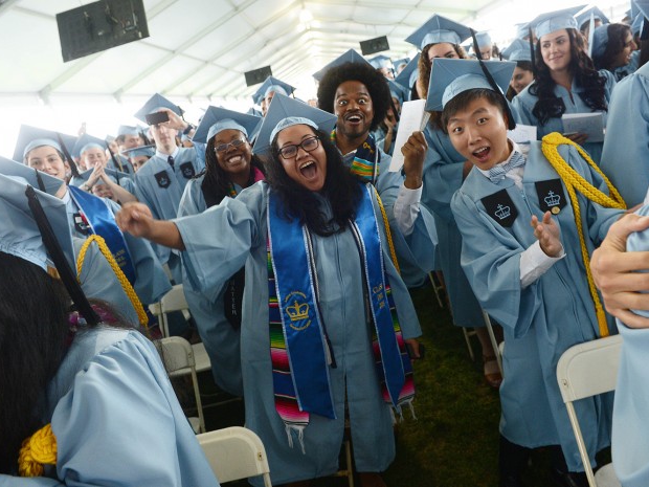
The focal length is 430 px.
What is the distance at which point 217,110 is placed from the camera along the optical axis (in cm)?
307

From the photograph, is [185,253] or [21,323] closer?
[21,323]

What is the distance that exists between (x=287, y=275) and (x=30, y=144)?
246cm

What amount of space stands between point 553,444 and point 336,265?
1302 millimetres

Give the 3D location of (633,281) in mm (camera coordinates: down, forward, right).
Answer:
(60, 668, 492)

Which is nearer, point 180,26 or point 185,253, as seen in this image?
point 185,253

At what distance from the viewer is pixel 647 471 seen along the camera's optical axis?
0.69 m

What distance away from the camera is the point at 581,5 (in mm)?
3458

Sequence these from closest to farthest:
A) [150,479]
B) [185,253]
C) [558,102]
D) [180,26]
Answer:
[150,479], [185,253], [558,102], [180,26]

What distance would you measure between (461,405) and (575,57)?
8.18ft

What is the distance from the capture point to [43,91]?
349 inches

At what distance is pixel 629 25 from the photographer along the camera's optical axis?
4219 millimetres

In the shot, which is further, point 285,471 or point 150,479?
point 285,471

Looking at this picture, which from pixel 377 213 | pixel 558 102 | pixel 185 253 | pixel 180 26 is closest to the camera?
pixel 185 253

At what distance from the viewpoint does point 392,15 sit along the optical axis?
17085 mm

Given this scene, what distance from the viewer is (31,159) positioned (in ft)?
10.3

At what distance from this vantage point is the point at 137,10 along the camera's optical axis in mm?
4517

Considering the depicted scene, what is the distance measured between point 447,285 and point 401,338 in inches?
43.1

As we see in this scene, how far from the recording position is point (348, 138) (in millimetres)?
2801

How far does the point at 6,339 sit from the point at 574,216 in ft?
6.62

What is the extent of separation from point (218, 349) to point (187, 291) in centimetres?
45

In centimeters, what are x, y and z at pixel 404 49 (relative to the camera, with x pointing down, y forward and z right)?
(-1058, 2337, 439)

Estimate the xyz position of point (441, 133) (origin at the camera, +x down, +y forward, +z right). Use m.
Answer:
(-0.76, 2.96, 0.81)
